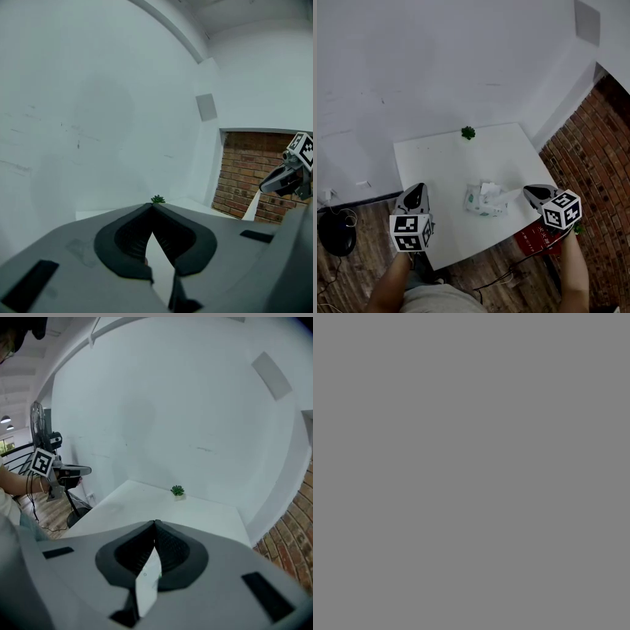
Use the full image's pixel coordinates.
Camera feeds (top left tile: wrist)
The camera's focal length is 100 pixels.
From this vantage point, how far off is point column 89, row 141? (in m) 0.312 metres
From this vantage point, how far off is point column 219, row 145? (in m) 0.814 metres
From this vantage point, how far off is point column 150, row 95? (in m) 0.465 metres
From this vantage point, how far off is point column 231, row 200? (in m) 0.725 metres
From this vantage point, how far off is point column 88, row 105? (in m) 0.290 metres
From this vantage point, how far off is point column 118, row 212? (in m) 0.080 metres
